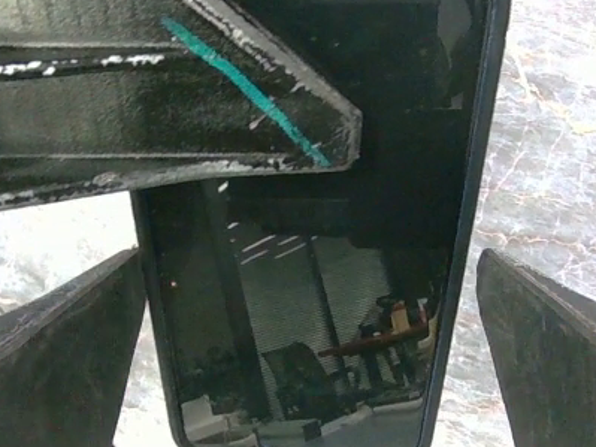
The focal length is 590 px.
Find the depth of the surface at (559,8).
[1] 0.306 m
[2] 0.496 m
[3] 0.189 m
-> 1
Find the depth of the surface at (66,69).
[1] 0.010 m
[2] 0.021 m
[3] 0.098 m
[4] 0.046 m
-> 3
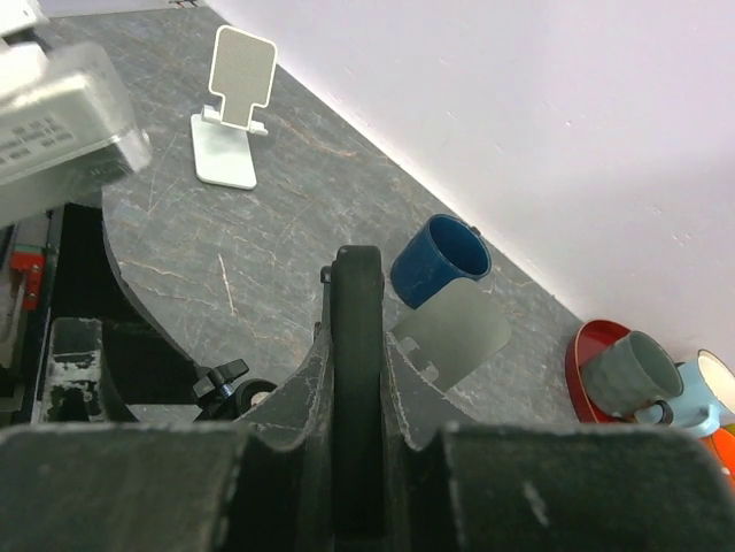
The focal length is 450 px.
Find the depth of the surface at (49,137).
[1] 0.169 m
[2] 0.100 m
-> 2
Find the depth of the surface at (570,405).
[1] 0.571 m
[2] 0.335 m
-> 1
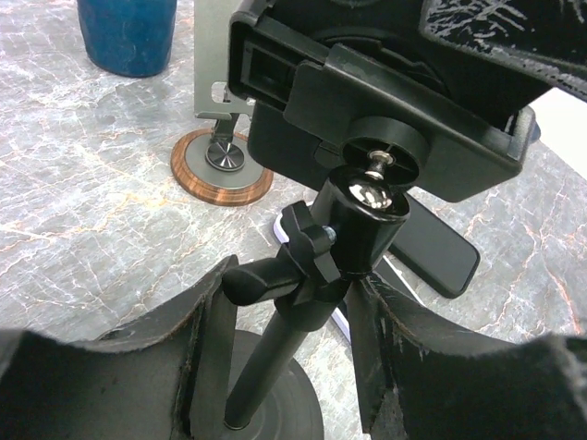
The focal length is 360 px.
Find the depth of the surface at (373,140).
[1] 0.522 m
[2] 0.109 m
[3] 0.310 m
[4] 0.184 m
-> 2
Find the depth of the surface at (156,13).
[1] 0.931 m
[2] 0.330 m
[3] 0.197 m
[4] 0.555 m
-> 2
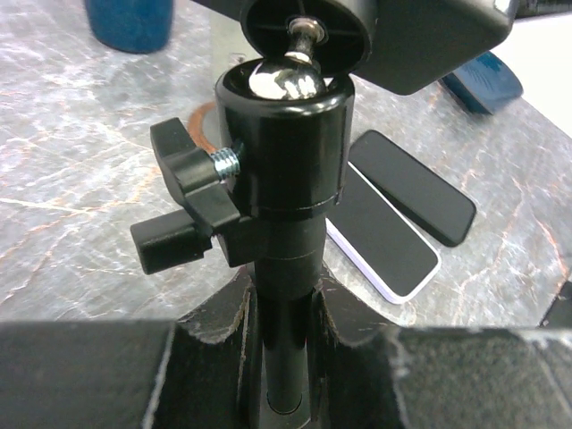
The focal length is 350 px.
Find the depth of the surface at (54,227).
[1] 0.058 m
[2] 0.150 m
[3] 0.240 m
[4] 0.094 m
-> 3
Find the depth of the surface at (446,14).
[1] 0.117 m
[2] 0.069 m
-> 2
